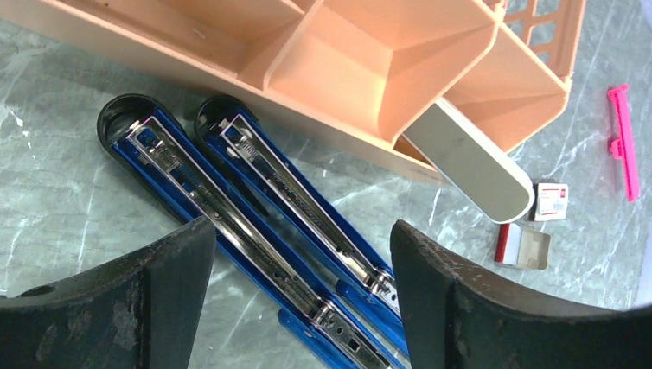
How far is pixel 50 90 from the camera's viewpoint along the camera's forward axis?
0.468 feet

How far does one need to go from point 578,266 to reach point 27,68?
0.574 m

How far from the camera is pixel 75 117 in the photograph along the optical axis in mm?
148

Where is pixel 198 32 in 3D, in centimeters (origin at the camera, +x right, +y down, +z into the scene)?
(-5.7, -6.8, 16.3)

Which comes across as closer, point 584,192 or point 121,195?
point 121,195

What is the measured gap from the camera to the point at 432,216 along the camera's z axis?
11.49 inches

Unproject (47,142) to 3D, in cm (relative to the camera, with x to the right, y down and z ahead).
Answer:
(-11.0, -1.7, 14.3)

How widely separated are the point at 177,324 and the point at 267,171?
8.8cm

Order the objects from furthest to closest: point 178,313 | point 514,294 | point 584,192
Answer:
point 584,192 → point 178,313 → point 514,294

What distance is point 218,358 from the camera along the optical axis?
194 mm

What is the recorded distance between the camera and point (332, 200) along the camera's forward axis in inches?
9.11

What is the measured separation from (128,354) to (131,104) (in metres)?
0.106

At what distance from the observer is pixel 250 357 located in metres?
0.205

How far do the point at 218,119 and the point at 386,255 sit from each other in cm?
15.5

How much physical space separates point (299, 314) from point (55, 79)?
154 mm

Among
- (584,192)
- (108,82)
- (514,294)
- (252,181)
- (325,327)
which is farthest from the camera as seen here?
(584,192)

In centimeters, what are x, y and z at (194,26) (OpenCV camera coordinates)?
(-5.8, -7.0, 16.2)

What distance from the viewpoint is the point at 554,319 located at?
0.160 feet

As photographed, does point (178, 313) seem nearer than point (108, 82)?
Yes

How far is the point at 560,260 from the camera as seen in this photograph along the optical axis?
445 mm

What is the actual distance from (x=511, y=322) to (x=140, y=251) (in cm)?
9.2

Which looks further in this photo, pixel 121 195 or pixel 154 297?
pixel 121 195

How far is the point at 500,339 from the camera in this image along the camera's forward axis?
0.062 m
